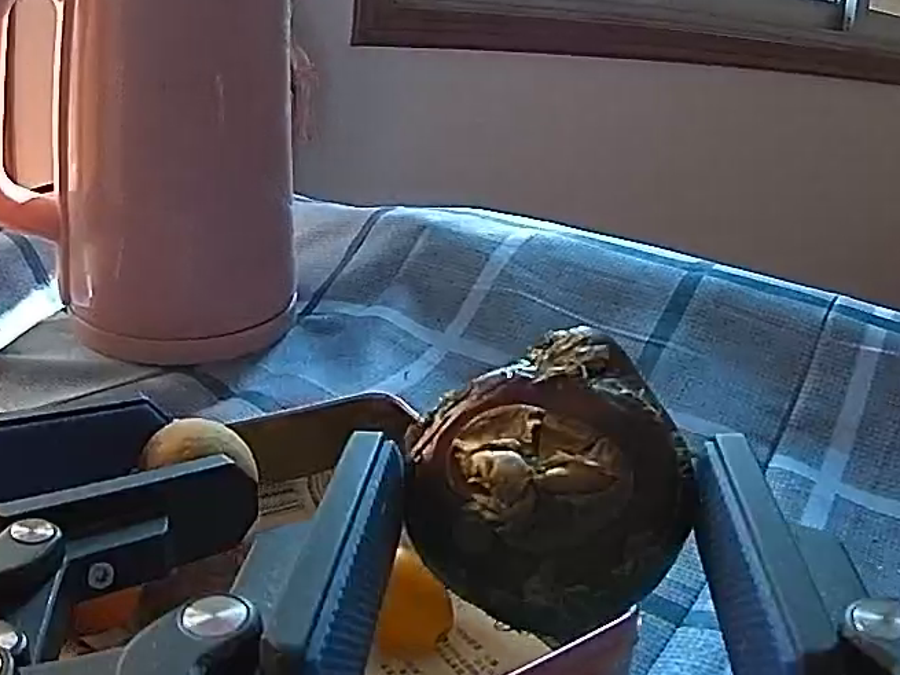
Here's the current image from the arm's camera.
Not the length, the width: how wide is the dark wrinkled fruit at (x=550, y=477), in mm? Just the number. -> 40
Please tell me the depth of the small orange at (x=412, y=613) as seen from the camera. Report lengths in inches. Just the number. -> 9.4
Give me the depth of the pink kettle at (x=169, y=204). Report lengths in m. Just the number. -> 0.401
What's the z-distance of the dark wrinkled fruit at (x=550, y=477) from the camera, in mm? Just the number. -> 109
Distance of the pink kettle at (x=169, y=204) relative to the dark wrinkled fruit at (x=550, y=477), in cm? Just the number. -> 35.2
